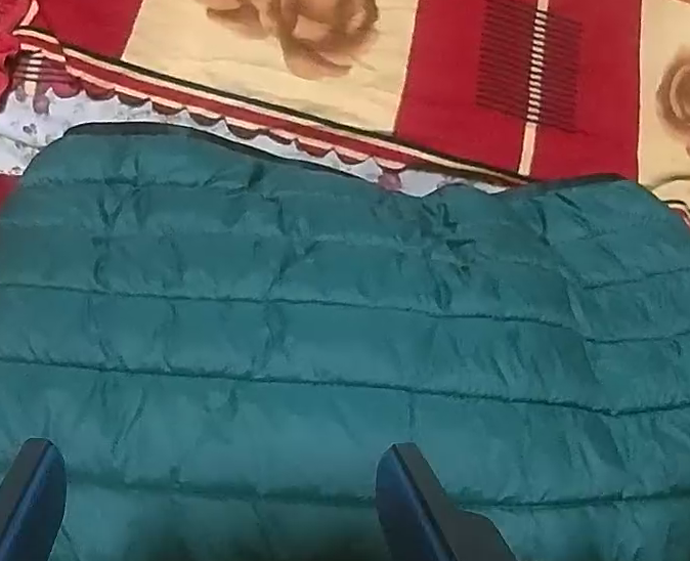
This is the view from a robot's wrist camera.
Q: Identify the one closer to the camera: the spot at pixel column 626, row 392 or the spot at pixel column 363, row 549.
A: The spot at pixel column 363, row 549
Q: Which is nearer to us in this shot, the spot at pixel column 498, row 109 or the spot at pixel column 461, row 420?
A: The spot at pixel column 461, row 420
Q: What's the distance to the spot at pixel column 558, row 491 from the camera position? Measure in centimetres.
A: 22.6 centimeters
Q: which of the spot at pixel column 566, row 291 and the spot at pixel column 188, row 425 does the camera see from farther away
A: The spot at pixel column 566, row 291
